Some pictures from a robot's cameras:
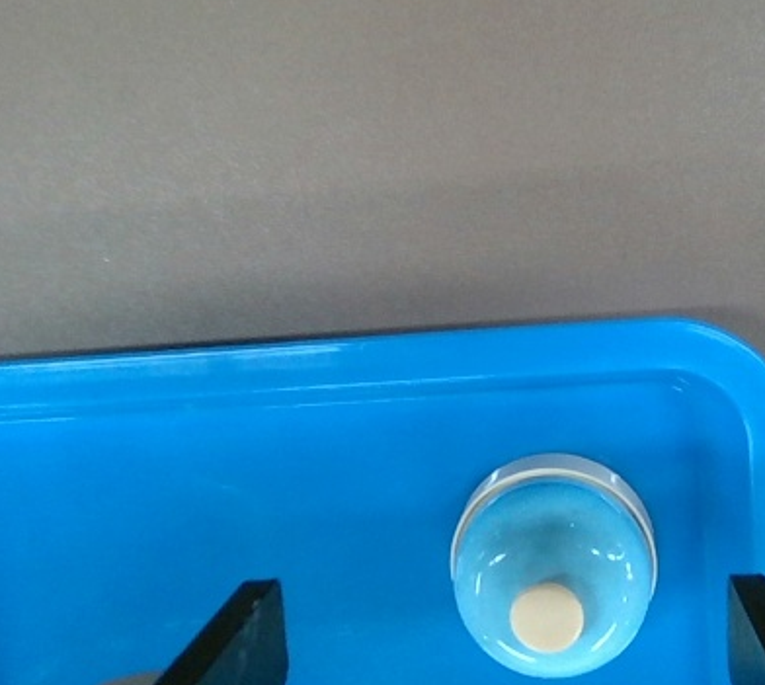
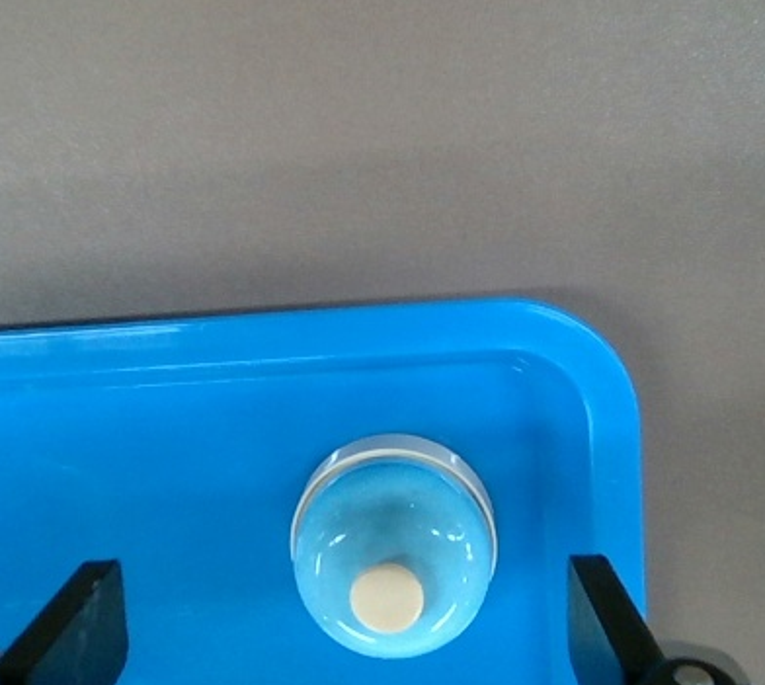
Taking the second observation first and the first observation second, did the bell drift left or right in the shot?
right
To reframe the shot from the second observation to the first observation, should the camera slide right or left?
left
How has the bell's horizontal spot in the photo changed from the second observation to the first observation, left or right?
right
